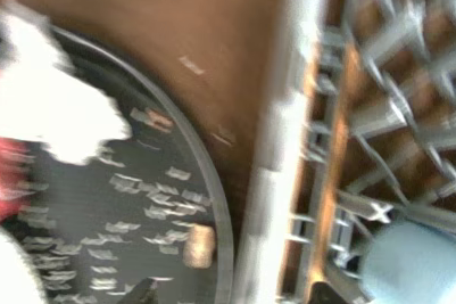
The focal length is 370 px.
How far is the cup near (449, 294) laterally from where the fingertips are?
Looks like 4.3 inches right.
How far forward along the tool axis does the cup near (449, 294) sit relative to the gripper's fingertips?
About 2.6 inches along the axis.
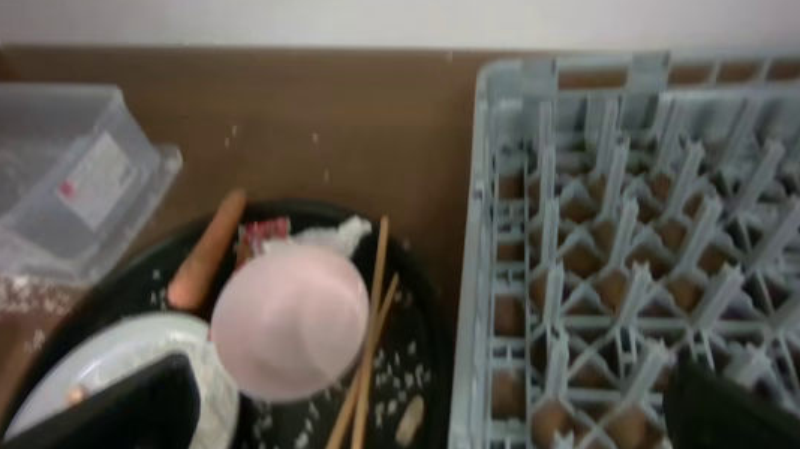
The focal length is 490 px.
How far is the plate near (150, 336) laterally from where the fingertips are?
Looks like 9.6 inches left.
How far forward along the tool axis does the plate near (150, 336) sit relative to the gripper's fingertips?
About 10.4 inches along the axis.
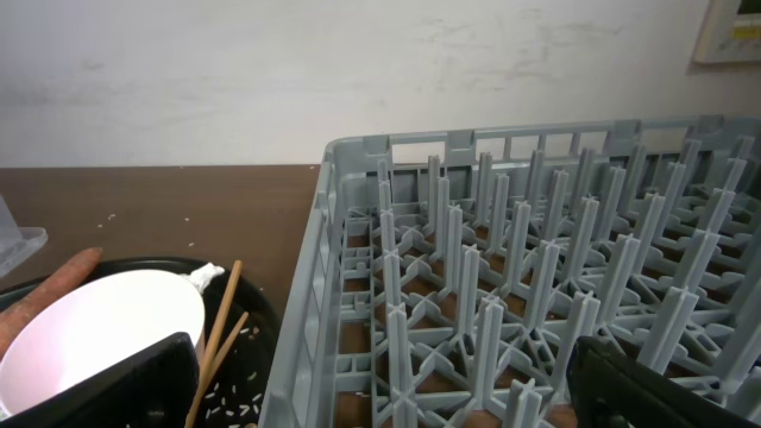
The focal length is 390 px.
How far is the black tray near (252, 351) laterally from where the fingertips are?
Looks like 4.0 inches left.
How far forward along the tool axis does the black tray near (252, 351) sit relative to the gripper's fingertips?
About 6.4 inches along the axis.
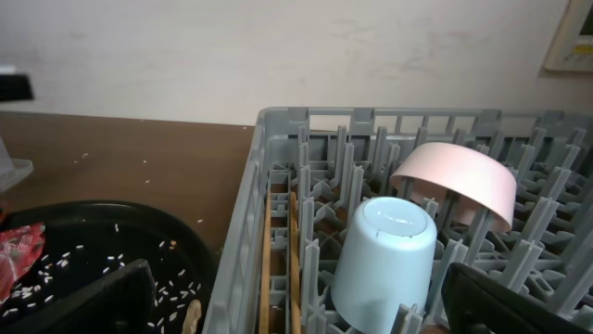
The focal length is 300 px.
How far is the red wrapper near (23, 239) laterally from where the fingertips are?
Looks like 11.8 inches left.
How far forward along the tool axis does the red wrapper near (23, 239) sit relative to the gripper's fingertips?
About 7.5 inches along the axis.
